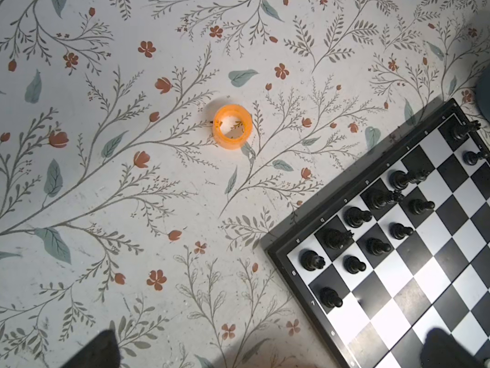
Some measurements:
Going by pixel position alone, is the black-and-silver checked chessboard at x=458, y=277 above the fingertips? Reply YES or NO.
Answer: YES
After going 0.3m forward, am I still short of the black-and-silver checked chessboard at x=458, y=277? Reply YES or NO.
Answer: NO
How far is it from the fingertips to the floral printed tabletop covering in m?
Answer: Approximately 0.266m
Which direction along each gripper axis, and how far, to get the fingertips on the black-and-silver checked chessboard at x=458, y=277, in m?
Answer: Right 0.202m; down 0.155m; forward 0.182m
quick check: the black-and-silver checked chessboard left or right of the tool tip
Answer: Right
